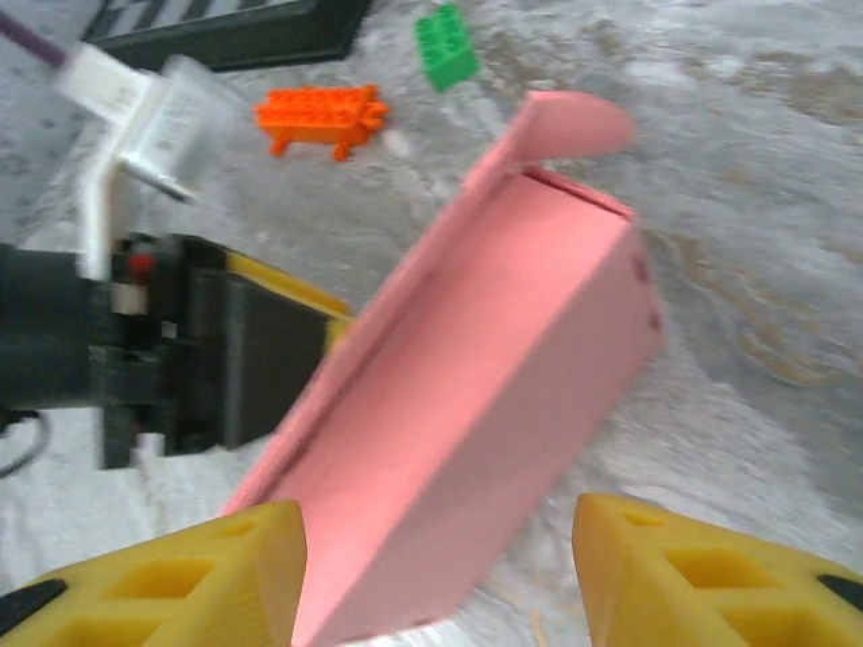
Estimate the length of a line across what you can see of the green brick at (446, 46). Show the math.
Physical size ≈ 3.4 cm
Edges: (420, 55), (470, 38)
Size in the image = √((470 - 420)² + (55 - 38)²) = 53 px
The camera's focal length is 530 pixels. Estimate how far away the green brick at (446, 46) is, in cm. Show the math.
Distance = focal length × physical size / size in the image = 530 × 3.4 / 53 = 34.0 cm
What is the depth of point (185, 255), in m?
0.188
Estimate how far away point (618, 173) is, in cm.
26.2
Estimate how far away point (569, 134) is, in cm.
13.9
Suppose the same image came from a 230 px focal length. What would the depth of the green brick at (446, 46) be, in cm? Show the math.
Distance = focal length × physical size / size in the image = 230 × 3.4 / 53 = 14.8 cm
